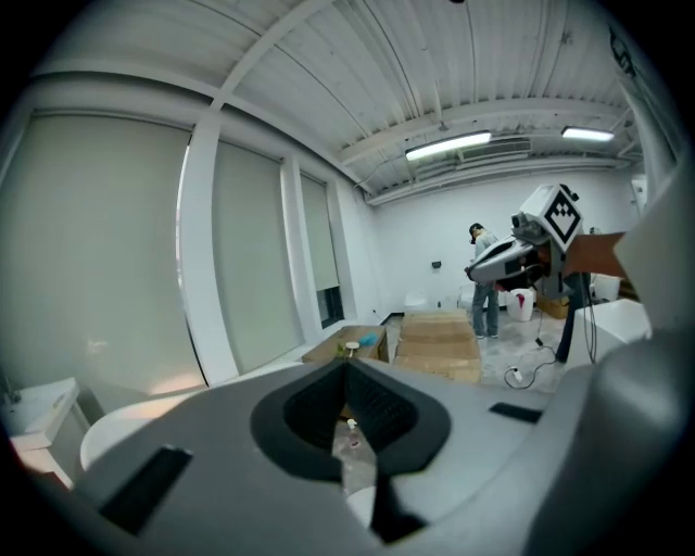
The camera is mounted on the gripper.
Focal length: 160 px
### How distant is the point at (494, 228) from the point at (438, 144), in metres? Tell me briefly.
It comes to 1.91 meters.

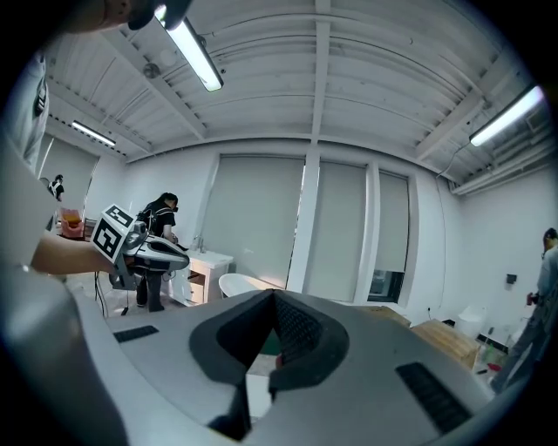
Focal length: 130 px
### How distant is the point at (302, 255) from the point at (315, 219), in metres? Tell me briefly.
It comes to 0.54 meters.

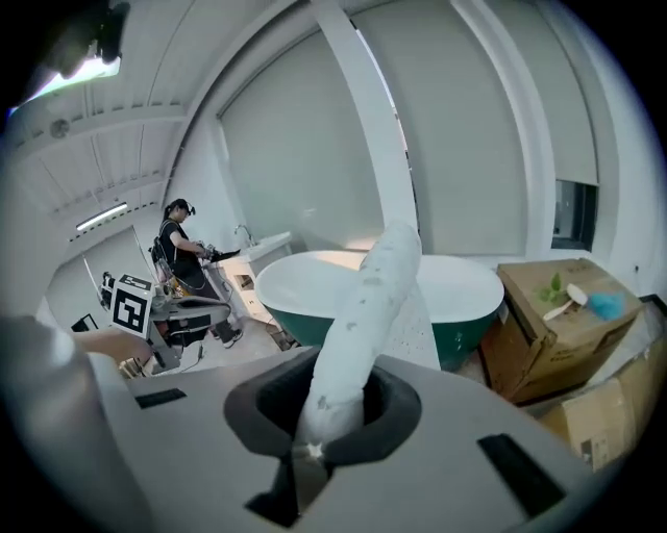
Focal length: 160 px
### How distant is the point at (283, 300) from the point at (403, 156), in metres? Tell me briefly.
It comes to 1.06 meters.

